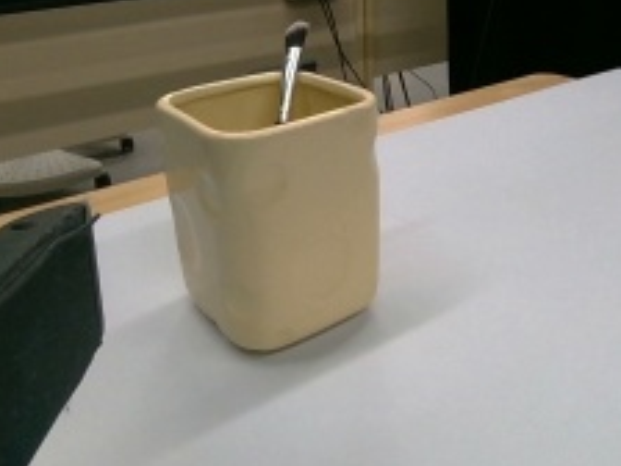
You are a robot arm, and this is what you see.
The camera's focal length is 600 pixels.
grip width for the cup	9.5 cm.
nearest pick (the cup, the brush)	The cup.
